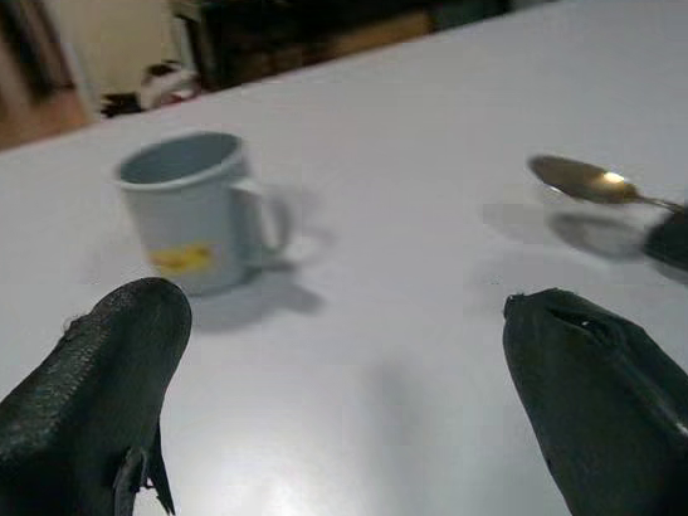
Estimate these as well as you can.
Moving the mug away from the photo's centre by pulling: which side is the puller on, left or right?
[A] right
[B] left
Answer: B
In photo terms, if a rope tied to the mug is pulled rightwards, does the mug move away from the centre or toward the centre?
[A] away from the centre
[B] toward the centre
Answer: B
